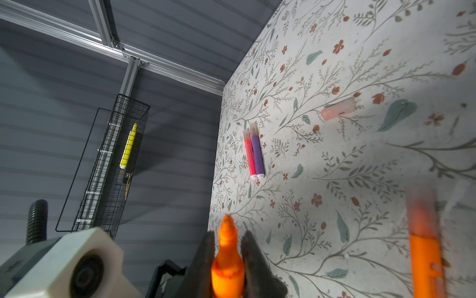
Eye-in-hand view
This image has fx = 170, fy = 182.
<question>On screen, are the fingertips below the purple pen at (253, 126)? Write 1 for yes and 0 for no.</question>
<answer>1.</answer>
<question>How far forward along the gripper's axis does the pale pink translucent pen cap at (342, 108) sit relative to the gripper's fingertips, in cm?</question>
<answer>Around 13.2 cm forward.</answer>
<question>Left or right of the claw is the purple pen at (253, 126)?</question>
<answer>The purple pen at (253, 126)? right.</answer>
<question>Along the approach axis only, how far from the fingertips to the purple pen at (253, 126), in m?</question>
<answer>I'd say 0.318 m.</answer>
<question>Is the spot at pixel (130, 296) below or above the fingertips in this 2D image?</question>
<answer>In the 2D image, the spot at pixel (130, 296) is below the fingertips.</answer>
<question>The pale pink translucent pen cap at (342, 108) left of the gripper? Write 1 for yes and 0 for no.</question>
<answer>0</answer>
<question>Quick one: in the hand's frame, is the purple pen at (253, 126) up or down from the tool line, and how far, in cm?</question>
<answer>Shift 5.6 cm down.</answer>
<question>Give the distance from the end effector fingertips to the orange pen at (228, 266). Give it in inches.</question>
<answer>Looks like 1.0 in.</answer>
